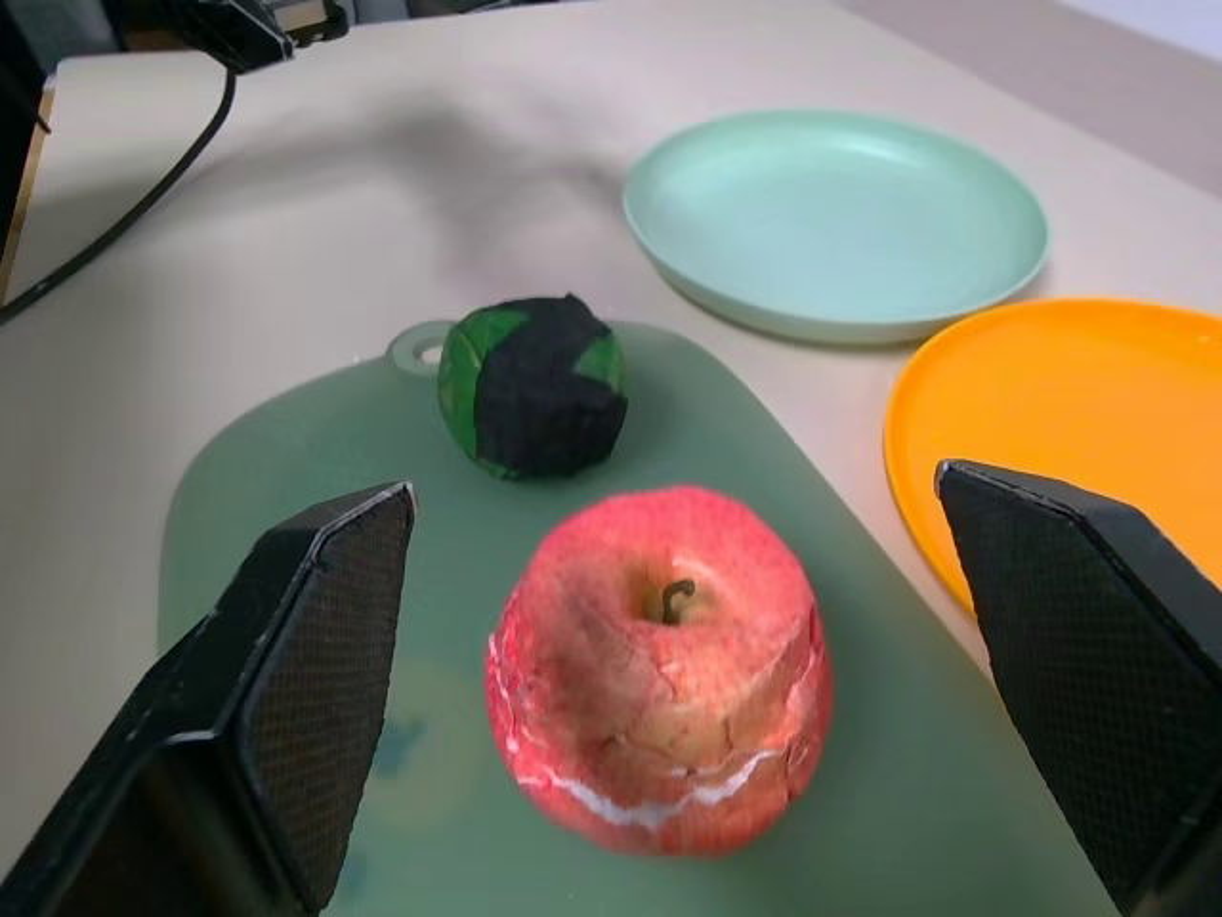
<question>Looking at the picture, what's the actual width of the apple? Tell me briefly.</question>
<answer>The span of the apple from edge to edge is 2.8 inches.</answer>
